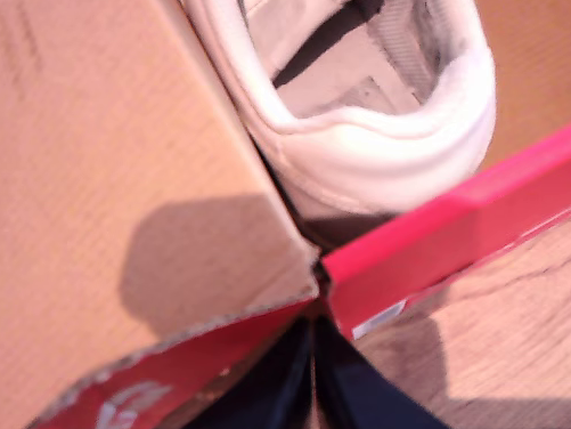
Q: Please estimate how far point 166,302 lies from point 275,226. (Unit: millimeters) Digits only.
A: 33
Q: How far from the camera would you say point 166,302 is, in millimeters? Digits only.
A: 115
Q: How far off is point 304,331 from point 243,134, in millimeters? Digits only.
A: 47
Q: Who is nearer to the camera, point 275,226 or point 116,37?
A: point 275,226
